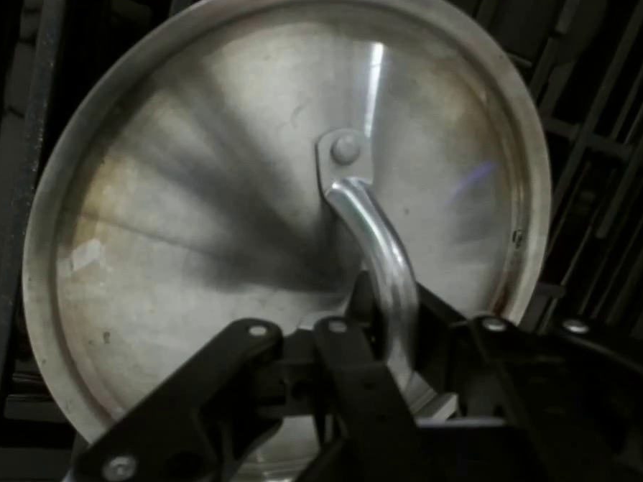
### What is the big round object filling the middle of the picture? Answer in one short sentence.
It is a metal pot lid with a handle.

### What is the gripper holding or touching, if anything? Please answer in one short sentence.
It appears to be gripping the curved metal handle of a round lid.

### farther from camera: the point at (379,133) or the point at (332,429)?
The point at (379,133).

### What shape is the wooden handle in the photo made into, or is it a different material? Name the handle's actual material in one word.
Metal

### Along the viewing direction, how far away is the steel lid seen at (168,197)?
~163 mm.

